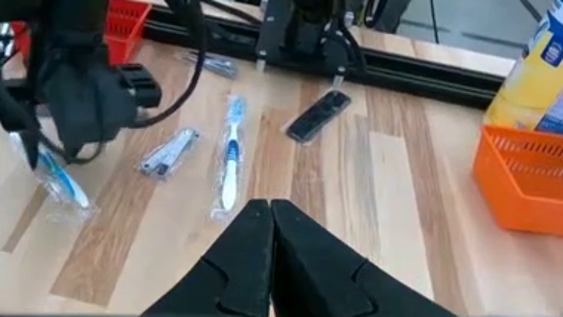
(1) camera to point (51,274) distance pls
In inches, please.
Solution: 14.3
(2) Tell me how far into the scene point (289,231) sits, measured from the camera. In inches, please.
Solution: 3.5
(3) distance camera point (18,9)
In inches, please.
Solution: 11.7
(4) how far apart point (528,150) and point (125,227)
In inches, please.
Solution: 17.6
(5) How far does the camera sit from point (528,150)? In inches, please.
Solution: 22.6
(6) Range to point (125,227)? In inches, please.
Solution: 16.3
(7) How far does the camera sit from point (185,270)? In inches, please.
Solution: 15.6
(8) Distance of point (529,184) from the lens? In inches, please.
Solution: 22.9
